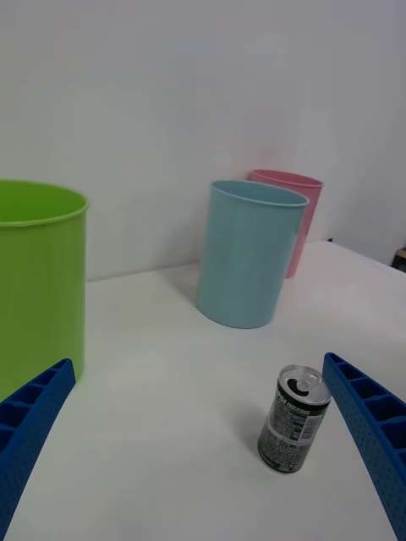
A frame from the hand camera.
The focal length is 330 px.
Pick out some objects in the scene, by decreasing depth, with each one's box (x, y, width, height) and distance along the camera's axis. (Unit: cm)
1. pink trash bin: [248, 169, 75, 109], 68.8 cm
2. light blue trash bin: [197, 180, 112, 148], 49.5 cm
3. black beverage can: [257, 365, 74, 108], 30.6 cm
4. green trash bin: [0, 180, 89, 221], 28.6 cm

